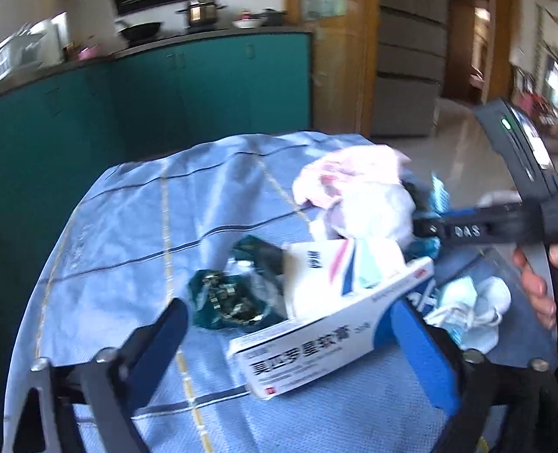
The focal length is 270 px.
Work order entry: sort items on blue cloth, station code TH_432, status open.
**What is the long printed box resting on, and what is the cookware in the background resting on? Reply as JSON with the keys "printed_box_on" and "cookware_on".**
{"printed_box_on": "blue cloth", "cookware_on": "counter"}

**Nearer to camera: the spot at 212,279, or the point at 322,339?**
point at 322,339

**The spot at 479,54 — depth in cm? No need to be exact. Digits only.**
296

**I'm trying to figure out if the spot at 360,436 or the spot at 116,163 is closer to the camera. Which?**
spot at 360,436

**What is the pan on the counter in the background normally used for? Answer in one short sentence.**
It is normally used for cooking food on a stove.

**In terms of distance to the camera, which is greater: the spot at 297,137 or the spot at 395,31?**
spot at 395,31

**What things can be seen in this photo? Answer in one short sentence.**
A long printed box, several crumpled wrappers or cloths, a blue cloth, black gripper parts, a person's fingers, teal cabinets, and cookware on a counter.

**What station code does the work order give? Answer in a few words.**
TH_432

